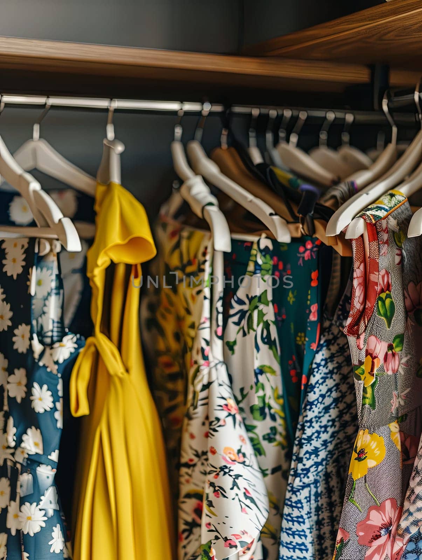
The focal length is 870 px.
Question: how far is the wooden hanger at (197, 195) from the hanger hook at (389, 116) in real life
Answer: 0.33m

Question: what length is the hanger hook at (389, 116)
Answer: 0.08m

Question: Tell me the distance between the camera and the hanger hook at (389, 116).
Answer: 1.28m

